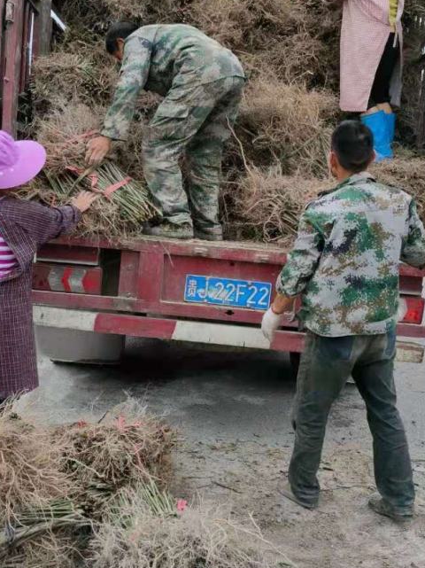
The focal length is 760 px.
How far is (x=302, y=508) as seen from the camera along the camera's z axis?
3.63 metres

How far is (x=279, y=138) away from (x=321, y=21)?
1.34 metres

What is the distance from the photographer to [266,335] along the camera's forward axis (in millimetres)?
3570

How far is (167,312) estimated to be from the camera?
408 cm

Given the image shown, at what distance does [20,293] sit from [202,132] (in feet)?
5.40

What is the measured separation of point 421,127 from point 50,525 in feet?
12.9

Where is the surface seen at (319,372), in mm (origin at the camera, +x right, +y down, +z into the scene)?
(488, 404, 3505)

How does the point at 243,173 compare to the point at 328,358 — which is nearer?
the point at 328,358

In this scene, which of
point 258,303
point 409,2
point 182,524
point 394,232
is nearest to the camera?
point 182,524

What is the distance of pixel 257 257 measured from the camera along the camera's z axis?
158 inches

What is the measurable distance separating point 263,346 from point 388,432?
0.83 meters

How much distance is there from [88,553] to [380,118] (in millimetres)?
3462

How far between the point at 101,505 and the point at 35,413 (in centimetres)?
56

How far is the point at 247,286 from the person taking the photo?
4.08 meters

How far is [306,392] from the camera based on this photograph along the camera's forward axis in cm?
357

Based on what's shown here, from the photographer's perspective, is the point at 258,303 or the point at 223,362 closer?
the point at 258,303

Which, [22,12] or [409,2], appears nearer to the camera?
[22,12]

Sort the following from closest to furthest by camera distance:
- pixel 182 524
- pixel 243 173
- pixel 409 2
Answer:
pixel 182 524 → pixel 243 173 → pixel 409 2

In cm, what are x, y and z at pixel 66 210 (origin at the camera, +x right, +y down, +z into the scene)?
(-71, -36, 368)

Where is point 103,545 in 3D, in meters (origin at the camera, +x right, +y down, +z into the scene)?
(-0.38, 0.91, 2.68)

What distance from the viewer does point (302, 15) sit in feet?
18.4

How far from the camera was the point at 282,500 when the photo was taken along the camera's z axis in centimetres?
370

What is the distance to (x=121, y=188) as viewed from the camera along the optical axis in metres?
4.15
